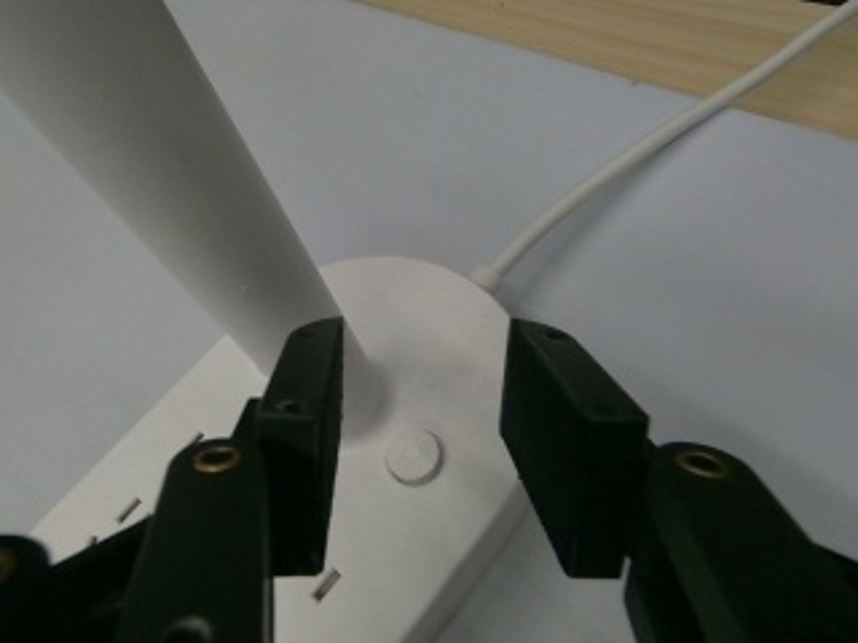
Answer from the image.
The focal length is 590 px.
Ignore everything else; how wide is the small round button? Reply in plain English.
About 0.013 m, judging by the image.

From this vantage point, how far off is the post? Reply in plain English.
The post sits about 0.077 m away.

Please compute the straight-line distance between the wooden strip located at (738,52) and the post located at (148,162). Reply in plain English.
Best guess: 0.250 m.

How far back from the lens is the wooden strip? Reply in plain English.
Estimated at 0.231 m.

